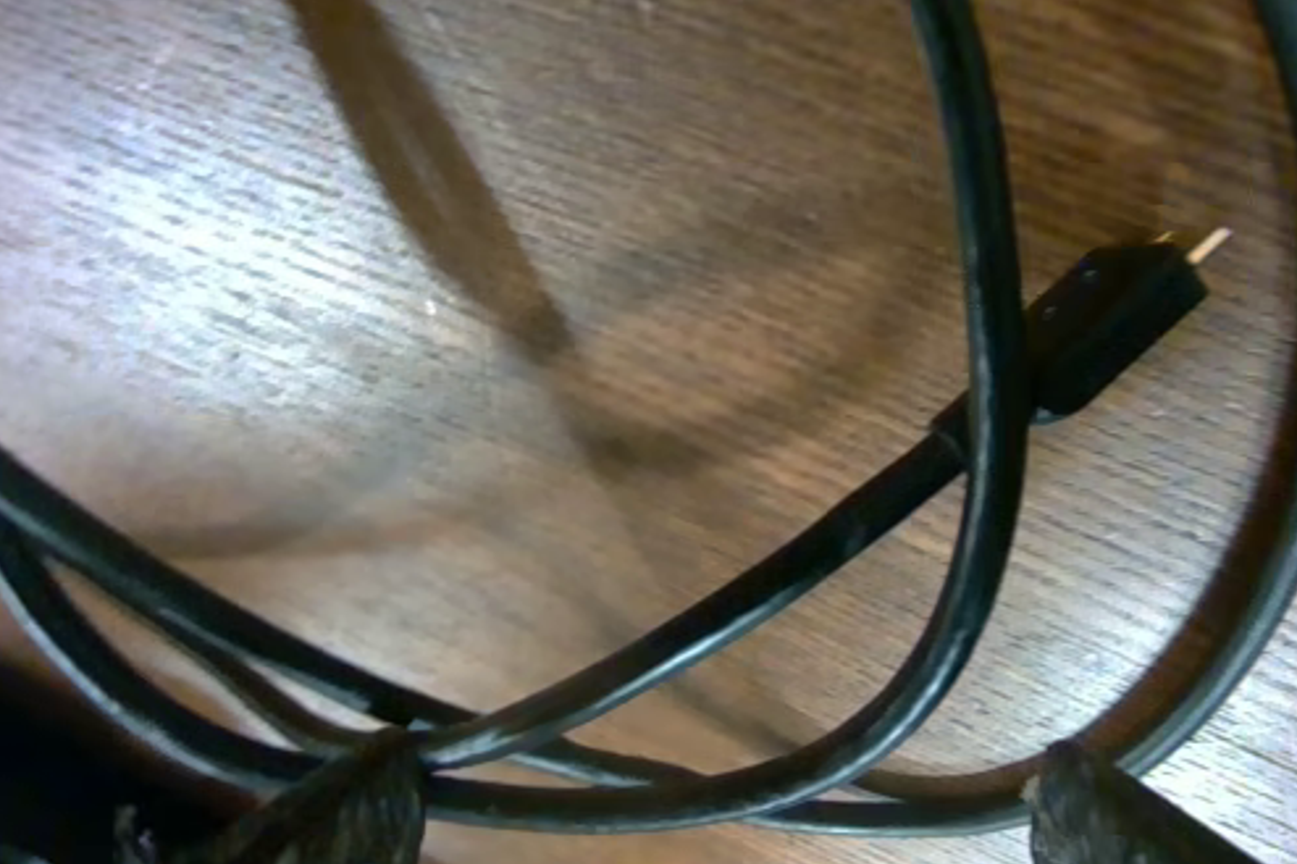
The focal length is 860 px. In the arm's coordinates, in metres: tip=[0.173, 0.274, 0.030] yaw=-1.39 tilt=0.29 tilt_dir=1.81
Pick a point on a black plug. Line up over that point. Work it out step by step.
Black plug: pixel (1125, 295)
Where the gripper would land: (814, 582)
Error right in the image ≈ 0.033 m
Error up in the image ≈ 0.051 m
Image right, in the arm's axes = (cos(yaw), sin(yaw)) = (cos(-1.39), sin(-1.39)) = (0.180, -0.984)
Image up, in the arm's axes = (-sin(yaw), cos(yaw)) = (0.984, 0.180)
Move = error right * image right + error up * image up = 0.033 * (0.180, -0.984) + 0.051 * (0.984, 0.180) = (0.056, -0.023) m
New position = tip + move = (0.173, 0.274) + (0.056, -0.023) = (0.229, 0.251) m
Distance to move = sqrt(0.056^2 + (-0.023)^2) = 0.061 m
Lined up already (within 0.02 m)? 0.061 >= 0.02, so no
